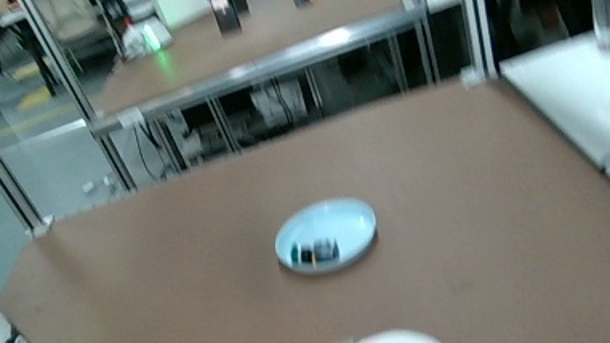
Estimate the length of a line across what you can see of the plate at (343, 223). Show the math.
Real span ≈ 17.8 cm
Edges: (278, 252), (375, 220)
Span in pixels = √((375 - 278)² + (252 - 220)²) = 102 px
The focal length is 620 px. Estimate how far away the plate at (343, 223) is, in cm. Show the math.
Depth = focal length · real span / span in pixels = 620 · 17.8 / 102 = 108.2 cm
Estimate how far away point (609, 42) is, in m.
1.32
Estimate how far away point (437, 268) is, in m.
0.95
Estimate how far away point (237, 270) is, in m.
1.13
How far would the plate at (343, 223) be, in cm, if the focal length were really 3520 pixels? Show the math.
Depth = focal length · real span / span in pixels = 3520 · 17.8 / 102 = 614.3 cm
